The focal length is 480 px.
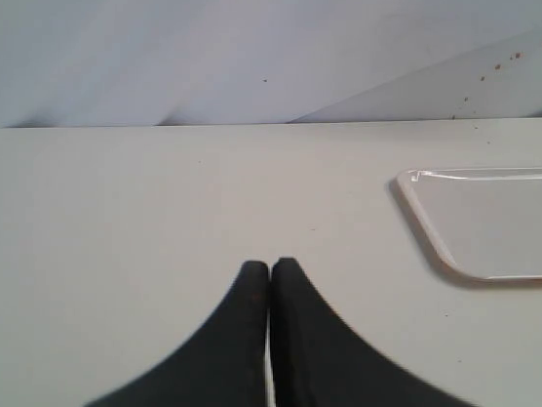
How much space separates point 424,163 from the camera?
1.931 ft

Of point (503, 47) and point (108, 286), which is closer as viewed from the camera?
point (108, 286)

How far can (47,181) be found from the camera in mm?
556

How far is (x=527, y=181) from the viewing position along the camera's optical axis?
1.789ft

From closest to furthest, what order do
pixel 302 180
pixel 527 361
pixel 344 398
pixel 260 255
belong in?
pixel 344 398
pixel 527 361
pixel 260 255
pixel 302 180

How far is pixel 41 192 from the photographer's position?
1.753 ft

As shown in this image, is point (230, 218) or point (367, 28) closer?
point (230, 218)

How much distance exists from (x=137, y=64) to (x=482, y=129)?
483 millimetres

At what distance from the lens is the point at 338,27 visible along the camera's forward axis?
637 millimetres

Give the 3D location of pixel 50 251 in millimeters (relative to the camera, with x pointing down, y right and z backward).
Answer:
(44, -202, -443)

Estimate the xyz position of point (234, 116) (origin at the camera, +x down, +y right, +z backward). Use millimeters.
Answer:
(-127, -54, -698)

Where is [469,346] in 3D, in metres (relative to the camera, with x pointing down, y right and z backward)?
(0.101, 0.140, -0.348)

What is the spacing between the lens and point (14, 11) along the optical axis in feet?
1.962

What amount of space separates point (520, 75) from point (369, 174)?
0.311m

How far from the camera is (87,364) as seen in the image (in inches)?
13.25

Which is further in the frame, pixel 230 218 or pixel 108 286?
pixel 230 218

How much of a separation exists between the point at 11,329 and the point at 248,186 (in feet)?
0.883

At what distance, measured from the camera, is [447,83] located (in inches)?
27.15

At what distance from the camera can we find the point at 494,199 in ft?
1.689

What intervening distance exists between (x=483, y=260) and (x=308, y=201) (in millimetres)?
177

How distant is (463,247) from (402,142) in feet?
0.740

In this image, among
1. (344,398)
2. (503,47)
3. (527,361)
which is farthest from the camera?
(503,47)

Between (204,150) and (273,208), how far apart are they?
6.62 inches
